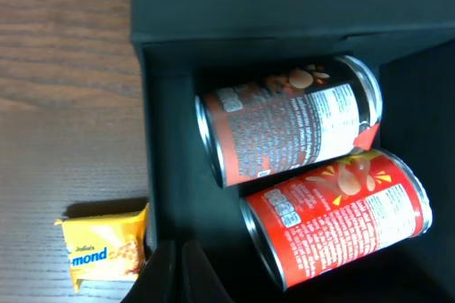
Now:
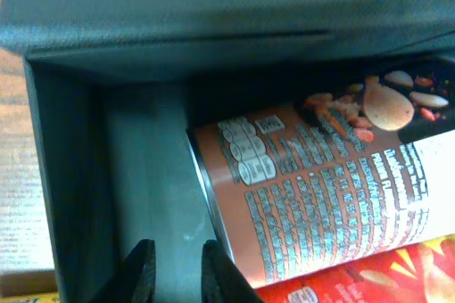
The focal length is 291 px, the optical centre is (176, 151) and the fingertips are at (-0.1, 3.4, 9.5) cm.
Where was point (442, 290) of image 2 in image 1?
[346, 179]
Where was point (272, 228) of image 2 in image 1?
[241, 133]
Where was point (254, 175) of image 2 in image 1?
[231, 108]
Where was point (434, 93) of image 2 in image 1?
[324, 72]
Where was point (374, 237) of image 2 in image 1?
[295, 144]
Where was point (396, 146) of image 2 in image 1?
[302, 95]
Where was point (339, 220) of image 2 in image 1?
[275, 131]
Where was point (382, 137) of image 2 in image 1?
[296, 91]
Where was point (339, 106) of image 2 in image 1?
[277, 79]
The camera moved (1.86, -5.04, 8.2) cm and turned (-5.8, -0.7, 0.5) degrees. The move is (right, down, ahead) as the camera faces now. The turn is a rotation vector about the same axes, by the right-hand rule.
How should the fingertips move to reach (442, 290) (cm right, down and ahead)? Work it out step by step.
Same point in image 1: (346, 179)
Lens distortion: small
With the camera's turn undone = (346, 179) rotated by (5.8, 0.7, -0.5) degrees = (350, 148)
Shift in y = 148 - 290 = -142 px
Pixels from centre = 148 - 151 = -3 px
Depth = (focal length × move down - pixels from centre × move ahead) / shift = (291 × (-5.04) - (-3) × 8.2) / (-142) = (-1466.64 - (-24.6)) / (-142) = -1442.04 / (-142) = 10.2 cm
Right of the camera = (x - centre x) × depth / focal length = (442 - 176) × 10.2 / 291 = 9.3 cm
Down from the camera = (y - centre y) × depth / focal length = (290 - 151) × 10.2 / 291 = 4.9 cm
Offset = (right, down, depth) - fingertips = (9.3, 4.9, 10.2) - (-0.1, 3.4, 9.5) = (9.4, 1.5, 0.7) cm
Is that point where the fingertips would close? no
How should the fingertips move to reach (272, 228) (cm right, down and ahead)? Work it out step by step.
Same point in image 1: (241, 133)
Lens distortion: small
With the camera's turn undone = (241, 133) rotated by (5.8, 0.7, -0.5) degrees = (245, 102)
Shift in y = 102 - 228 = -126 px
Pixels from centre = 102 - 151 = -49 px
Depth = (focal length × move down - pixels from centre × move ahead) / shift = (291 × (-5.04) - (-49) × 8.2) / (-126) = (-1466.64 - (-401.8)) / (-126) = -1064.84 / (-126) = 8.5 cm
Right of the camera = (x - centre x) × depth / focal length = (272 - 176) × 8.5 / 291 = 2.8 cm
Down from the camera = (y - centre y) × depth / focal length = (228 - 151) × 8.5 / 291 = 2.2 cm
Offset = (right, down, depth) - fingertips = (2.8, 2.2, 8.5) - (-0.1, 3.4, 9.5) = (2.9, -1.2, -1.0) cm
Is that point where the fingertips would close? maybe
